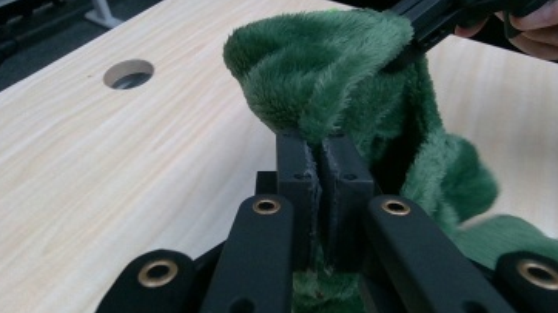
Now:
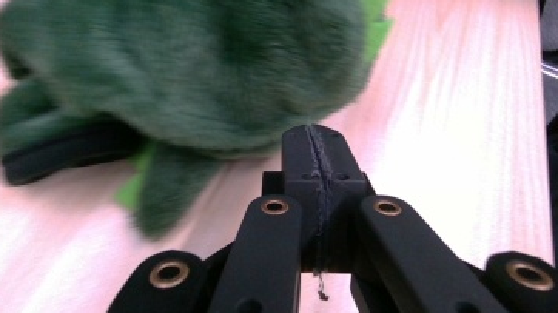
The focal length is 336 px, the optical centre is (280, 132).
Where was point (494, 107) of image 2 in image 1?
out of view
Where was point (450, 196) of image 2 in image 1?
out of view
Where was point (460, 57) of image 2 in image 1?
out of view
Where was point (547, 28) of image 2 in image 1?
out of view
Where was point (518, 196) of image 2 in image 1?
out of view
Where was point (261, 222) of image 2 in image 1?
on the gripper
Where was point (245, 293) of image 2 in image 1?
on the gripper
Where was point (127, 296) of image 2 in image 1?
on the gripper
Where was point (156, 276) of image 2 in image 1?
on the gripper
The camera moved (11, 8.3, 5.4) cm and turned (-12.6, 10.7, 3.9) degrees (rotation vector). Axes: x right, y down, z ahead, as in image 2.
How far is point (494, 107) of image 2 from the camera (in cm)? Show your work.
In image 1: out of view, so can't triangulate
Depth by eye: about 18.7 cm
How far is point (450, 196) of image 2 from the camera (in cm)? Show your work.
In image 1: out of view, so can't triangulate
Depth by eye: about 15.6 cm
